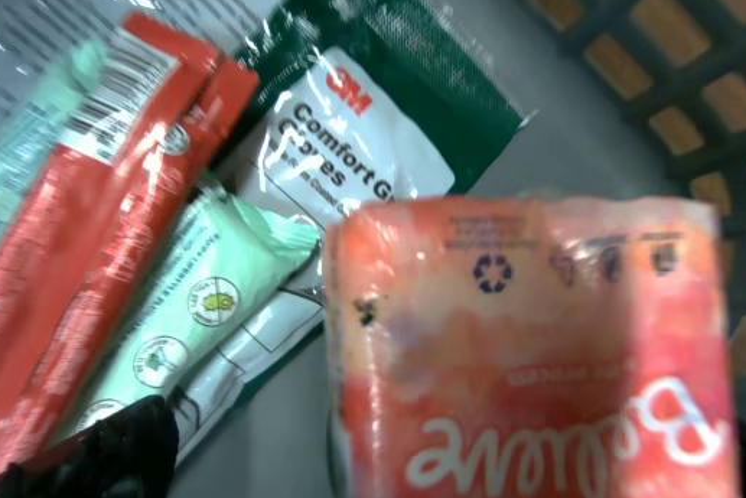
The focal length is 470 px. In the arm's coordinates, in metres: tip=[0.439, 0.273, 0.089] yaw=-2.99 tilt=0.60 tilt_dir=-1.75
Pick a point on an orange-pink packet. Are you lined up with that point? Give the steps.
Orange-pink packet: pixel (536, 400)
Going straight down, the gripper lands at: (414, 420)
Error right in the picture: about 0.006 m
Error up in the picture: about 0.012 m
Picture right, in the arm's axes = (cos(yaw), sin(yaw)) = (cos(-2.99), sin(-2.99)) = (-0.989, -0.151)
Picture up, in the arm's axes = (-sin(yaw), cos(yaw)) = (0.151, -0.989)
Move = error right * picture right + error up * picture up = 0.006 * (-0.989, -0.151) + 0.012 * (0.151, -0.989) = (-0.004, -0.013) m
Target = tip + move = (0.439, 0.273) + (-0.004, -0.013) = (0.435, 0.260) m
Distance to move = sqrt((-0.004)^2 + (-0.013)^2) = 0.014 m
Lined up (within 0.02 m)? 0.014 < 0.02, so yes
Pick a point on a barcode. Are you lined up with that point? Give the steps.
Barcode: pixel (140, 65)
Going straight down, the gripper lands at: (414, 420)
Error right in the picture: about -0.065 m
Error up in the picture: about 0.081 m
Picture right, in the arm's axes = (cos(yaw), sin(yaw)) = (cos(-2.99), sin(-2.99)) = (-0.989, -0.151)
Picture up, in the arm's axes = (-sin(yaw), cos(yaw)) = (0.151, -0.989)
Move = error right * picture right + error up * picture up = -0.065 * (-0.989, -0.151) + 0.081 * (0.151, -0.989) = (0.077, -0.070) m
Target = tip + move = (0.439, 0.273) + (0.077, -0.070) = (0.516, 0.203) m
Distance to move = sqrt(0.077^2 + (-0.070)^2) = 0.104 m
Lined up (within 0.02 m)? 0.104 >= 0.02, so no
